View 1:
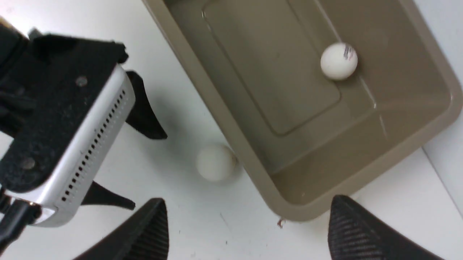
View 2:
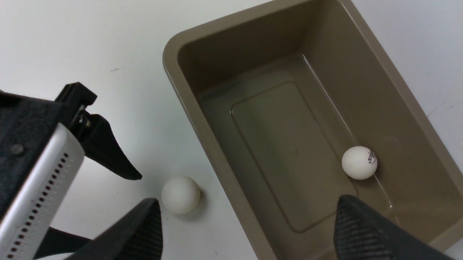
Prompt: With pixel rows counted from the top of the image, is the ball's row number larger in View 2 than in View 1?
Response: yes

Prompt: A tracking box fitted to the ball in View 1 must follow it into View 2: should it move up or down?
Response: down

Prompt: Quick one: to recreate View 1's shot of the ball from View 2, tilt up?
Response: no

